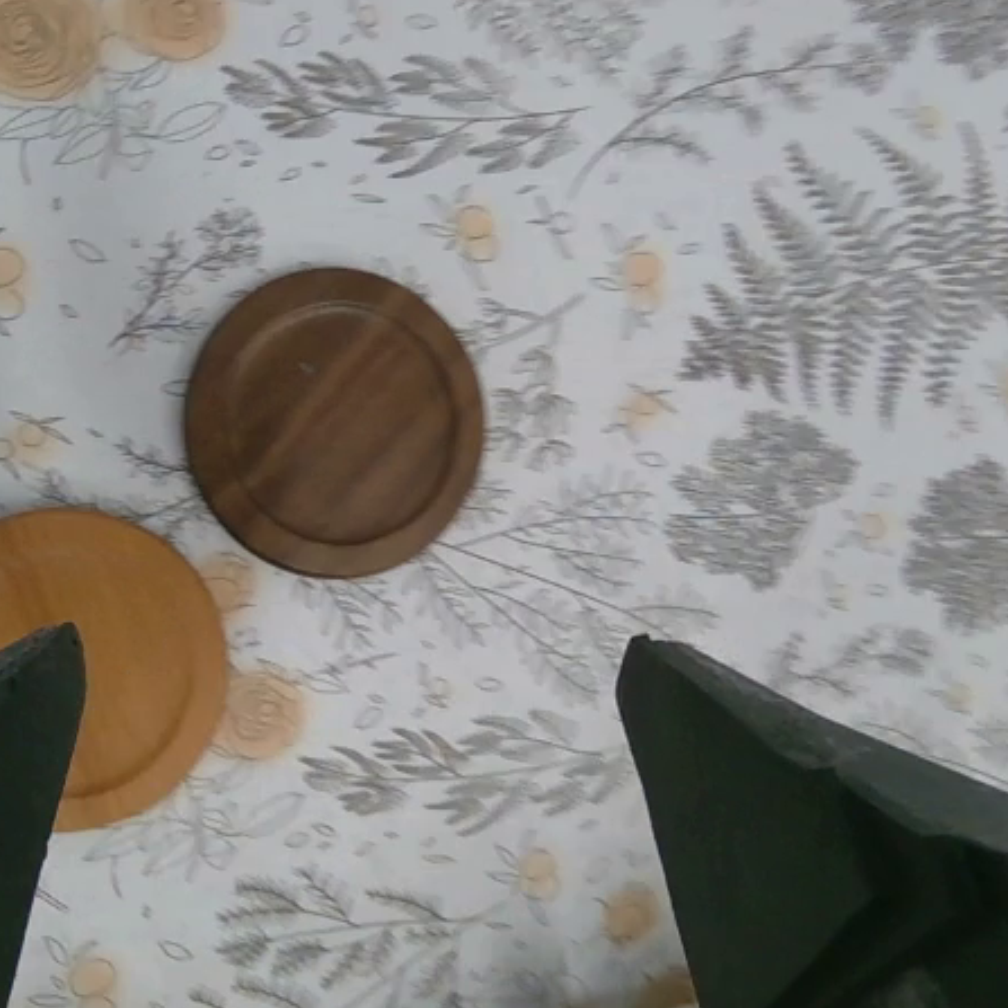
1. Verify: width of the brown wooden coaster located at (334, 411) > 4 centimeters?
Yes
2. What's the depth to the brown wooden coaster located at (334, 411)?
About 11.1 inches from the camera.
